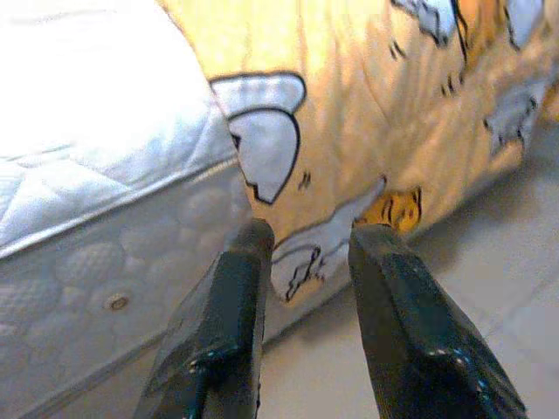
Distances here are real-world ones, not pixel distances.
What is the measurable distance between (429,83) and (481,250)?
510 mm

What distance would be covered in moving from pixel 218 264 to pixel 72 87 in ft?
1.242

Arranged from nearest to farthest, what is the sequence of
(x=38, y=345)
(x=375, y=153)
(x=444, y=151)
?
(x=38, y=345) < (x=375, y=153) < (x=444, y=151)

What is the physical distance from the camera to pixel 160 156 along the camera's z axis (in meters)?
0.353

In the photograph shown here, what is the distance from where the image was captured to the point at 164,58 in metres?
0.382

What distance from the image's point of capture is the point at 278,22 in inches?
16.11

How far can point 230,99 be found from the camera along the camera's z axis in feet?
1.209

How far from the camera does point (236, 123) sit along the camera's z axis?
37.3 cm

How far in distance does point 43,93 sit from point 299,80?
265mm

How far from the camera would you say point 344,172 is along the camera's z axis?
0.465m

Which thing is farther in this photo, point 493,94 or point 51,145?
point 493,94

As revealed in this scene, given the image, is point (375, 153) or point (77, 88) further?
point (375, 153)

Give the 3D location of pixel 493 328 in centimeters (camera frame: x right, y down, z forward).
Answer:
(41.9, 24.0, 70.3)

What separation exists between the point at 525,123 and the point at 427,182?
9.69 inches

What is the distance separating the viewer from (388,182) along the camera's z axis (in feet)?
1.792

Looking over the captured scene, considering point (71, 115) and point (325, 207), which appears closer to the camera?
point (71, 115)

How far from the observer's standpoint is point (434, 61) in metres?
0.476

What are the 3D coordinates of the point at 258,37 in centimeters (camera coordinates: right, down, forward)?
(-2.8, -19.1, 39.6)

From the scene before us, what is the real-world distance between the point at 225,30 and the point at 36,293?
13.37 inches

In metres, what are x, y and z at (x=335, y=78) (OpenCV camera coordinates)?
(0.061, -0.151, 0.413)

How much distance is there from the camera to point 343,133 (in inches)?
17.25

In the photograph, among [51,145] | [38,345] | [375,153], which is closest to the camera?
[51,145]

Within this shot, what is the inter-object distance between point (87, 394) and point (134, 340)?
9.7cm
